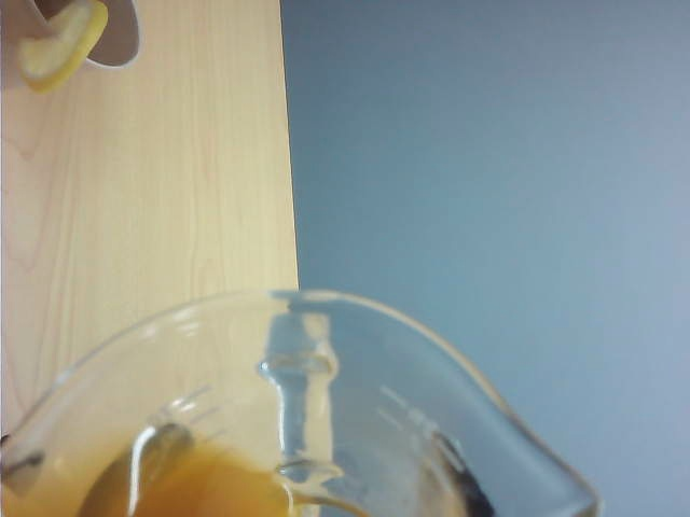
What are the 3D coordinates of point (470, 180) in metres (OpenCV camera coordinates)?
(0.220, -0.141, 0.904)

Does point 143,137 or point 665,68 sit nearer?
point 143,137

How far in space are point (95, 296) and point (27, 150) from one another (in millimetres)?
106

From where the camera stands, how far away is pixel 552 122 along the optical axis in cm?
84.7

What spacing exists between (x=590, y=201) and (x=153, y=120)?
0.680m

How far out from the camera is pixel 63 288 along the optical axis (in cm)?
32.5

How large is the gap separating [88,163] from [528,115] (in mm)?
737

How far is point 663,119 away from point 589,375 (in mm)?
416

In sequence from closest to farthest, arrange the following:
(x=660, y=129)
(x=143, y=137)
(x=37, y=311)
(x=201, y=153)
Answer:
(x=37, y=311) → (x=143, y=137) → (x=201, y=153) → (x=660, y=129)

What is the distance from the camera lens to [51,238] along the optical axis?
12.71 inches

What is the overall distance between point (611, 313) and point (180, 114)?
2.278ft

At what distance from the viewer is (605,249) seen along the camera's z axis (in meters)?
0.795

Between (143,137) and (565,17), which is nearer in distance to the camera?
(143,137)

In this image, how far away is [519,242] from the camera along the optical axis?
0.855m

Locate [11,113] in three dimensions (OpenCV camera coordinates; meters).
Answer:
(-0.213, -0.090, 0.308)

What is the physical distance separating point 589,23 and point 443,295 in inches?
20.60

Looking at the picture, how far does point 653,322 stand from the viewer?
75.9cm

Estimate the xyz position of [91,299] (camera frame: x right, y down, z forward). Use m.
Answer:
(-0.182, 0.030, 0.344)

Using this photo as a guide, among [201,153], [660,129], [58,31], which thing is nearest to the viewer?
[58,31]

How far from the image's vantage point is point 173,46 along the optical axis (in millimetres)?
477

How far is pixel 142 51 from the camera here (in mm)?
435

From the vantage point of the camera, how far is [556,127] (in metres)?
0.843

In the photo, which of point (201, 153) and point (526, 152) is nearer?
point (201, 153)
